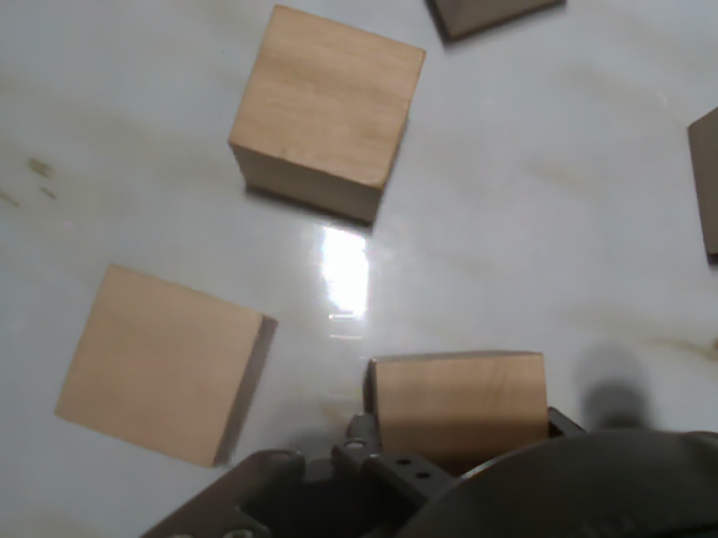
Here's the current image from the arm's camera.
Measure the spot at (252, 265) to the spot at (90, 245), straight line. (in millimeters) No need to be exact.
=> 61 mm
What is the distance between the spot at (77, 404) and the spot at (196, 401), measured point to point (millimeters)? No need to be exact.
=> 35 mm
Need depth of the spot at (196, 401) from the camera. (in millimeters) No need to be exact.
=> 198 mm
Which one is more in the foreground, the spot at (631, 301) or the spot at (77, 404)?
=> the spot at (77, 404)
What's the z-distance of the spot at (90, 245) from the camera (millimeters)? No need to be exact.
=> 250 mm
